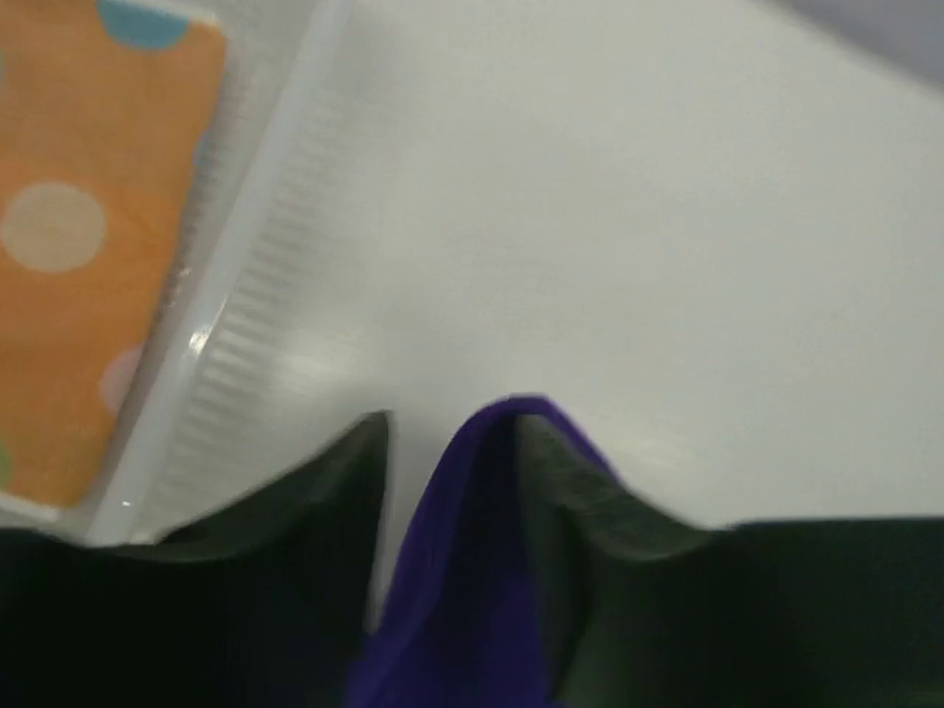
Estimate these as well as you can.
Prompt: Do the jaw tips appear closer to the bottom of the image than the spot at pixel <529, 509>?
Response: no

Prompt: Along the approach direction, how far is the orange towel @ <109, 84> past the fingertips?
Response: ~20 cm

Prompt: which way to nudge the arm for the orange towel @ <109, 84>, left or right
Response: left

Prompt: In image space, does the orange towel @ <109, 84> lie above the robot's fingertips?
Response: yes

